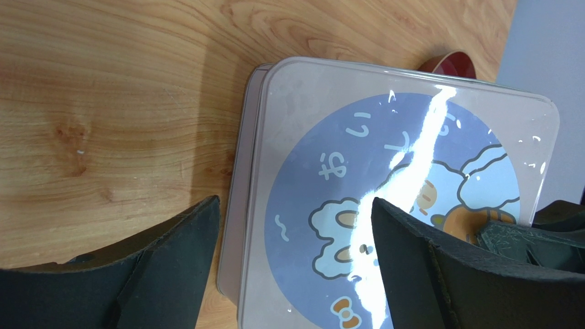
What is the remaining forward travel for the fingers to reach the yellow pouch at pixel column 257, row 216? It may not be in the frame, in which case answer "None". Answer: None
At which pixel can you see the lid, and how far away, in mm? It may not be in the frame, in which case answer "None". Answer: column 412, row 178, 180 mm
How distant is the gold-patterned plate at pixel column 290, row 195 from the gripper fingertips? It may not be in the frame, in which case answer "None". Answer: None
